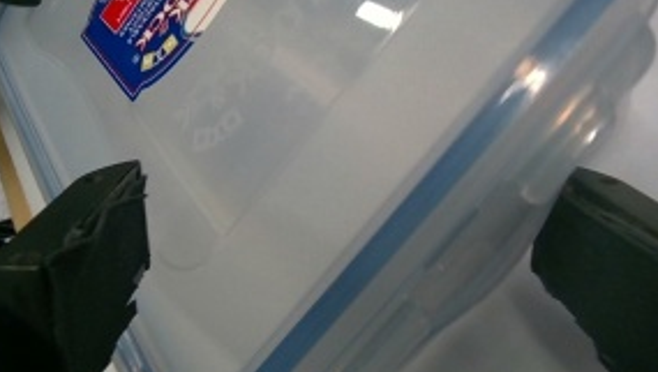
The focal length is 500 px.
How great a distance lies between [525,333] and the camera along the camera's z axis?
0.13 metres

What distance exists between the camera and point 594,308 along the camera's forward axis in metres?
0.08

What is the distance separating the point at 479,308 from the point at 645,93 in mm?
70

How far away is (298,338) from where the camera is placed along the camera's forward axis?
0.285ft

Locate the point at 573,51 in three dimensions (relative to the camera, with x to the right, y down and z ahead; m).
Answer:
(0.039, -0.022, 0.082)

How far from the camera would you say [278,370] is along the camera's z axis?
0.287 ft

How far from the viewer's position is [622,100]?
135mm

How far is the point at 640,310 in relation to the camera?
70 mm

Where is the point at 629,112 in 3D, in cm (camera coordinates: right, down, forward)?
(7.8, -1.9, 13.4)

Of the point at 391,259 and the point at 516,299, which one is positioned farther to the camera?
the point at 516,299

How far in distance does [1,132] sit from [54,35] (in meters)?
0.14

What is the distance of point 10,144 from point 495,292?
27.2 centimetres

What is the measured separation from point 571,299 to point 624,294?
1.3 cm

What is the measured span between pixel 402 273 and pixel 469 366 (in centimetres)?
6.0

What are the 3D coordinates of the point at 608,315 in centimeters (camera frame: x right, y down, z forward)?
(4.1, 1.9, 7.7)

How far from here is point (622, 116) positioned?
0.13 meters

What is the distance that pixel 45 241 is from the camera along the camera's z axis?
0.07m

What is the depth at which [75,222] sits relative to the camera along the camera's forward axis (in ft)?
0.23

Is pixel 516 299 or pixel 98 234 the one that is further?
pixel 516 299
